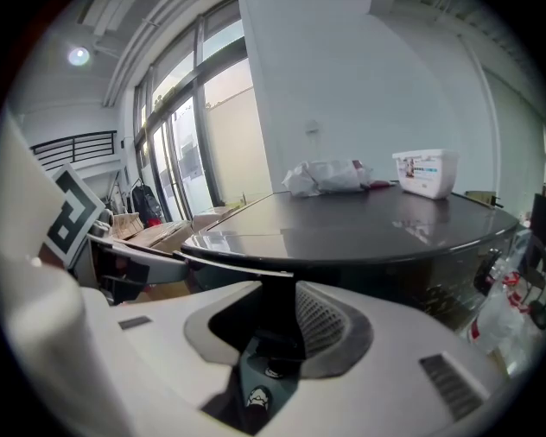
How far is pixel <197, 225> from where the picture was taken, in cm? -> Approximately 130.1 cm
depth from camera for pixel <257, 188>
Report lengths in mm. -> Approximately 1390 mm
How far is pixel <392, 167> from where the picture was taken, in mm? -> Approximately 661 mm
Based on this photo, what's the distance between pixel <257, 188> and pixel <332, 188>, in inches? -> Approximately 44.7 in
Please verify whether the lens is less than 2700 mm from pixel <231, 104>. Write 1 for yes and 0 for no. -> 1
